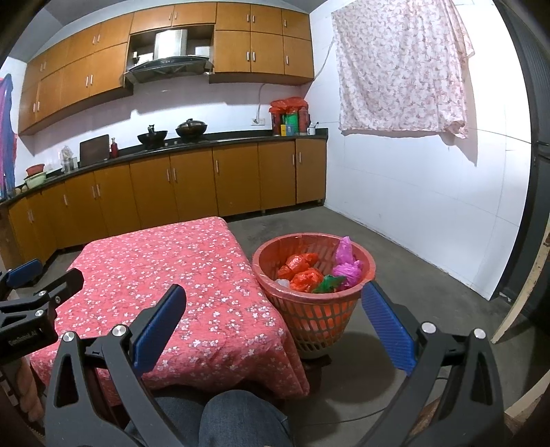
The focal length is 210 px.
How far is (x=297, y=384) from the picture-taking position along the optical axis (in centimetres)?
31.3

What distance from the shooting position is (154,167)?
153.0 cm

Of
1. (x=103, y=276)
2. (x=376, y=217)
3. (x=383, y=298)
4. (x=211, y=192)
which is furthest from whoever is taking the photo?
(x=211, y=192)

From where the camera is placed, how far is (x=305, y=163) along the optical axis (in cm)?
204.4

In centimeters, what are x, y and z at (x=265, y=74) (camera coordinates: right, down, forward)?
(-10.5, -153.4, 179.3)

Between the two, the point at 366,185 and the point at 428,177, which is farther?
the point at 366,185

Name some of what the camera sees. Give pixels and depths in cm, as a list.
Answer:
- basket [315, 309]: 36.6 cm
- crumpled bags [306, 279]: 45.0 cm

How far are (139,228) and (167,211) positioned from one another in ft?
1.064

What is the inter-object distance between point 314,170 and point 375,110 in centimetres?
92.8

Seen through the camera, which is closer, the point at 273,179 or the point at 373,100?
the point at 373,100

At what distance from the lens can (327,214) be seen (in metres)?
2.096

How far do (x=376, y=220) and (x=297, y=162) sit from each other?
0.937m

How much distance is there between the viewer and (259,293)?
363 mm

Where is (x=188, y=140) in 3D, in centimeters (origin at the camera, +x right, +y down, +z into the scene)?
(-83.0, -79.2, 179.8)

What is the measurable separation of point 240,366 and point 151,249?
0.412 m

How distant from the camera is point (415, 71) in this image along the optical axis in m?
0.864

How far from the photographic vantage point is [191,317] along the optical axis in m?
0.298

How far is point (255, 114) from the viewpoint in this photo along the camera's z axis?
2203mm
